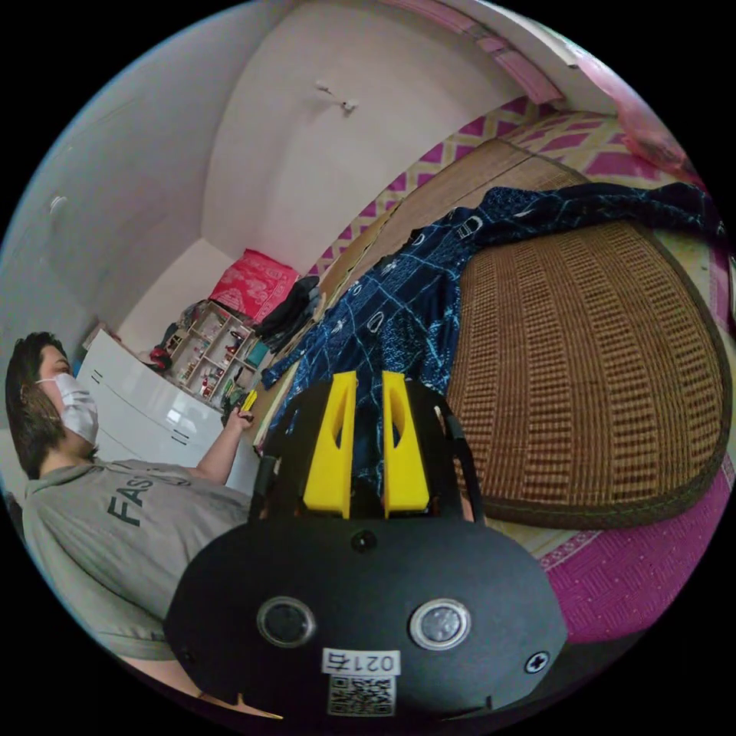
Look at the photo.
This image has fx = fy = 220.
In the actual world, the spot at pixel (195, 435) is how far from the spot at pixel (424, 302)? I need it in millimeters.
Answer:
3071
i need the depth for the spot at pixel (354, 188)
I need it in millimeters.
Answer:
1761
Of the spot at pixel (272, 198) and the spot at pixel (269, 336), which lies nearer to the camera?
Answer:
spot at pixel (269, 336)
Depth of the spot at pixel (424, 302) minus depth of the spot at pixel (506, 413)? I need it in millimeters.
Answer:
205
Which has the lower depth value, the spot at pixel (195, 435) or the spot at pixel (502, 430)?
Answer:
spot at pixel (502, 430)
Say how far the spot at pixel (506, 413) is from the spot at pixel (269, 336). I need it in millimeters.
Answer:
1169
